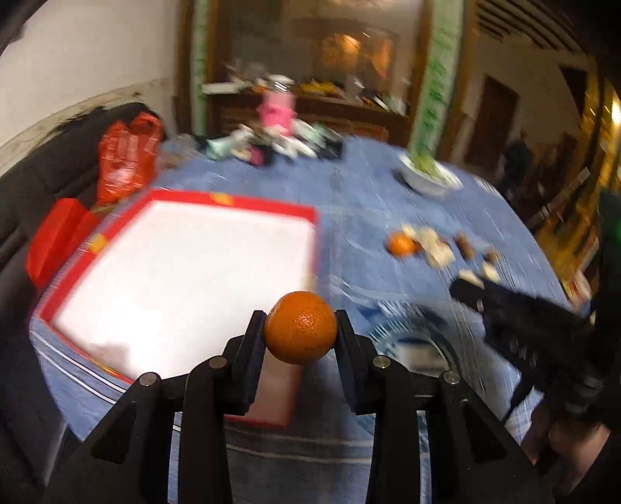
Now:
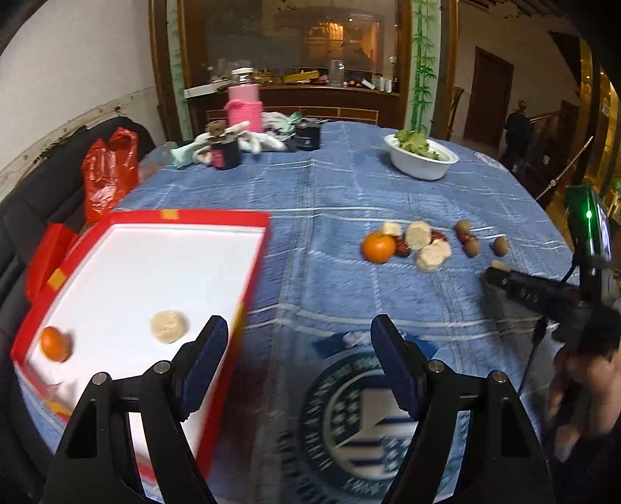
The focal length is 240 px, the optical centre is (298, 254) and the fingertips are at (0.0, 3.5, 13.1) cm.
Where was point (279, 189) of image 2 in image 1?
[314, 190]
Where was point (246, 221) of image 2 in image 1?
[296, 212]
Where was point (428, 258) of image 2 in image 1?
[435, 257]
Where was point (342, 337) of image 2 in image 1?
[378, 303]
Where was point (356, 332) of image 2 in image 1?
[387, 302]
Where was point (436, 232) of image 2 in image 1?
[440, 239]
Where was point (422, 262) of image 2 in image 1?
[431, 260]
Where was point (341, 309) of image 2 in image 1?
[374, 285]
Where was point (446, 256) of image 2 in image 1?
[449, 258]
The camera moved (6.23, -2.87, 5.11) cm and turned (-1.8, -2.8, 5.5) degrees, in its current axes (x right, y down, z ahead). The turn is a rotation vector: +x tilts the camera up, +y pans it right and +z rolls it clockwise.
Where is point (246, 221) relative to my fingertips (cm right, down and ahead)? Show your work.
Match in image 1: (296, 212)
Lens distortion: small
Without the rotation = (296, 212) rotated by (1.8, 2.8, -5.5) degrees = (303, 204)
Shift in x = 303 − 246 = 57 px
Pixels from centre = 303 − 298 = 5 px
Depth = (focal length × move right − pixels from centre × move ahead) ÷ shift = (240 × 6.23 − 5 × 5.11) ÷ 57 = (1495.2 − 25.55) ÷ 57 = 1469.65 ÷ 57 = 25.8 cm
Right of the camera ≈ -5.8 cm
Down from the camera ≈ -3.7 cm
Offset = (right, down, depth) − fingertips = (-5.8, -3.7, 25.8) − (0.0, 3.5, 13.1) = (-5.8, -7.2, 12.7) cm
Between the fingers? no
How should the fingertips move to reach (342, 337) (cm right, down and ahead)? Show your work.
Match in image 1: (378, 303)
Lens distortion: small
Without the rotation = (378, 303) rotated by (1.8, 2.8, -5.5) degrees = (395, 287)
Shift in x = 395 − 342 = 53 px
Pixels from centre = 395 − 298 = 97 px
Depth = (focal length × move right − pixels from centre × move ahead) ÷ shift = (240 × 6.23 − 97 × 5.11) ÷ 53 = (1495.2 − 495.67) ÷ 53 = 999.53 ÷ 53 = 18.9 cm
Right of the camera ≈ 3.7 cm
Down from the camera ≈ 6.9 cm
Offset = (right, down, depth) − fingertips = (3.7, 6.9, 18.9) − (0.0, 3.5, 13.1) = (3.7, 3.4, 5.8) cm
Between the fingers? no
